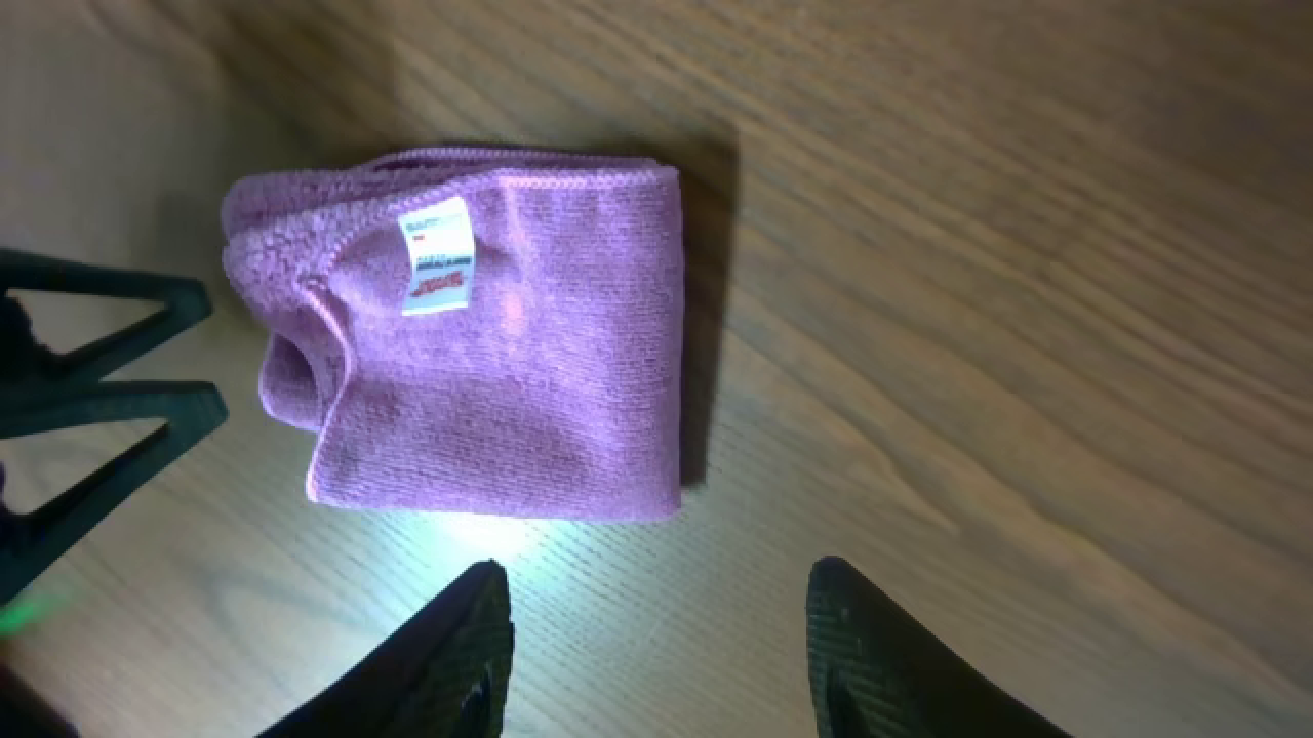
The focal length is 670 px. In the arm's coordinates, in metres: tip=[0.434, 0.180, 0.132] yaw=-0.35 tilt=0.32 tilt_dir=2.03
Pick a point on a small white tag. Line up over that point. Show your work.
Small white tag: at (435, 226)
Spot straight below the gripper: (749, 383)
Offset right in the image ≈ -0.093 m
Offset up in the image ≈ 0.052 m
Image right, in the arm's axes = (cos(yaw), sin(yaw)) = (cos(-0.35), sin(-0.35)) = (0.939, -0.343)
Image up, in the arm's axes = (-sin(yaw), cos(yaw)) = (0.343, 0.939)
Move = offset right × image right + offset up × image up = -0.093 × (0.939, -0.343) + 0.052 × (0.343, 0.939) = (-0.069, 0.081) m
Goal = tip + move = (0.434, 0.180) + (-0.069, 0.081) = (0.365, 0.261) m
Distance to move = √((-0.069)² + 0.081²) = 0.106 m
Already lined up (within 0.02 m)? 0.106 ≥ 0.02, so no
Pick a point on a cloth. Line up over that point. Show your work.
Cloth: at (495, 406)
Spot straight below the gripper: (749, 383)
Offset right in the image ≈ -0.084 m
Offset up in the image ≈ -0.008 m
Image right, in the arm's axes = (cos(yaw), sin(yaw)) = (cos(-0.35), sin(-0.35)) = (0.939, -0.343)
Image up, in the arm's axes = (-sin(yaw), cos(yaw)) = (0.343, 0.939)
Move = offset right × image right + offset up × image up = -0.084 × (0.939, -0.343) + (-0.008) × (0.343, 0.939) = (-0.082, 0.021) m
Goal = tip + move = (0.434, 0.180) + (-0.082, 0.021) = (0.352, 0.201) m
Distance to move = √((-0.082)² + 0.021²) = 0.085 m
Already lined up (within 0.02 m)? 0.085 ≥ 0.02, so no
